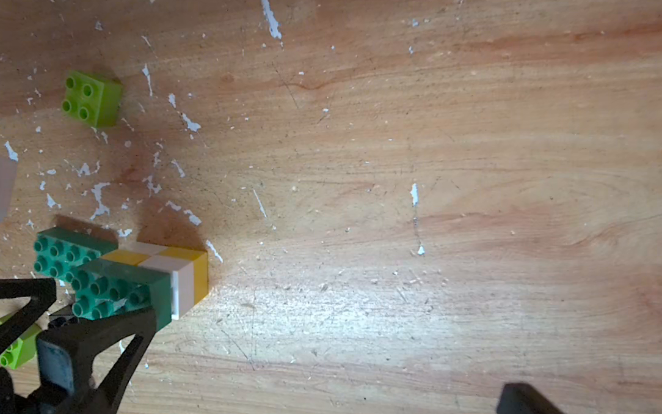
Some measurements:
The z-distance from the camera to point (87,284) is 24 cm.
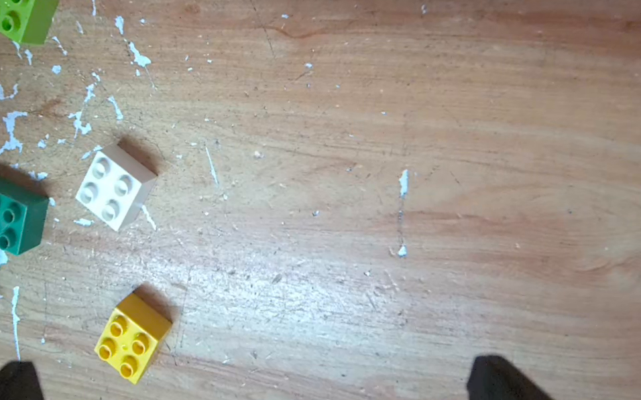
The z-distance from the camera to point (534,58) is 22 cm.
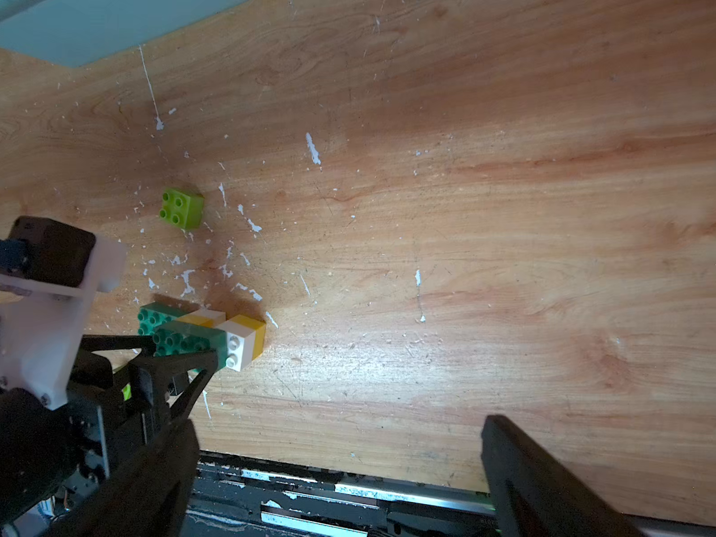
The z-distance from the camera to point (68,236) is 15 cm.
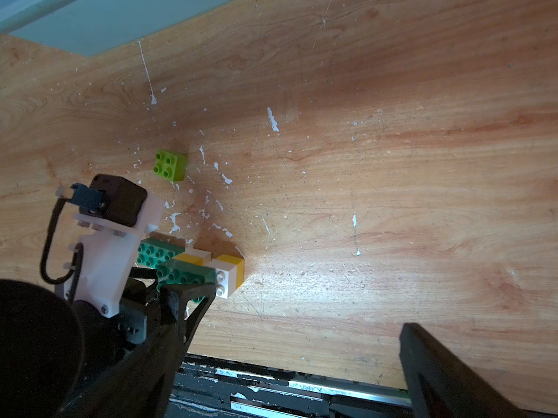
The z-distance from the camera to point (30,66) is 39 cm.
